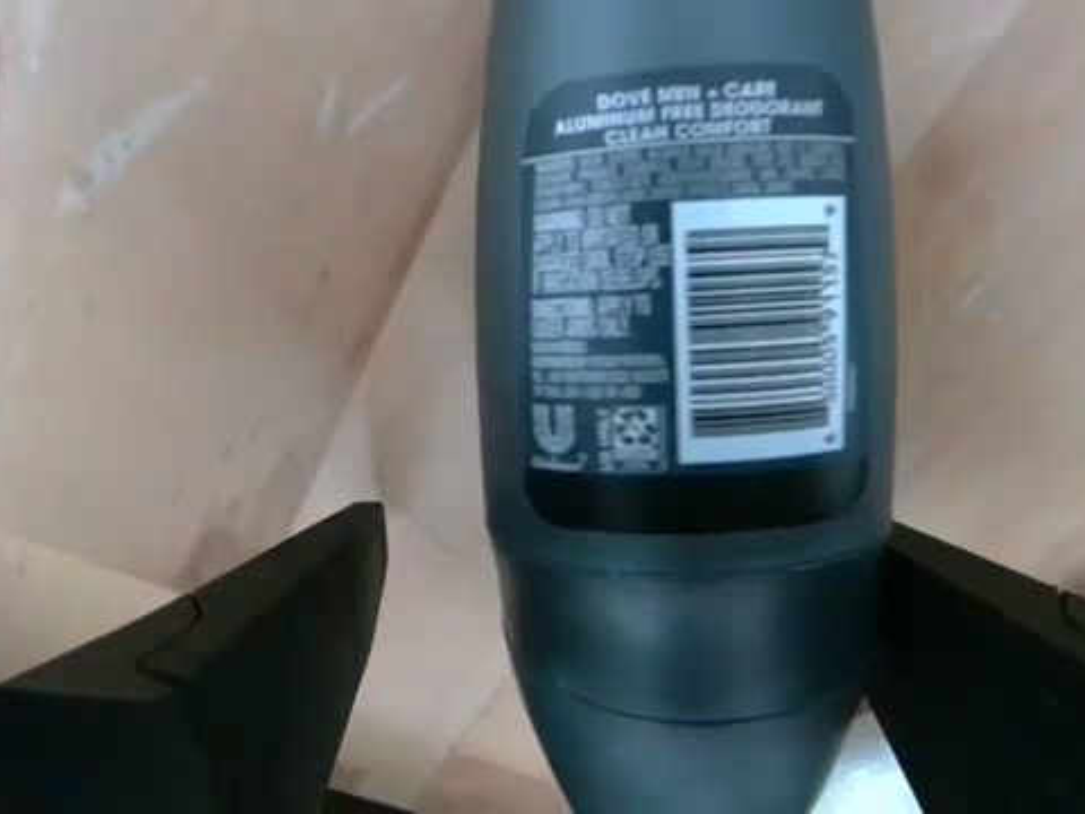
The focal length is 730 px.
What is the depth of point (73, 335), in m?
0.10
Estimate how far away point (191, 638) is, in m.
0.07
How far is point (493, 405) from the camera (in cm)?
7.3
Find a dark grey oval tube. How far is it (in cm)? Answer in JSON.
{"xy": [686, 286], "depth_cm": 6.2}
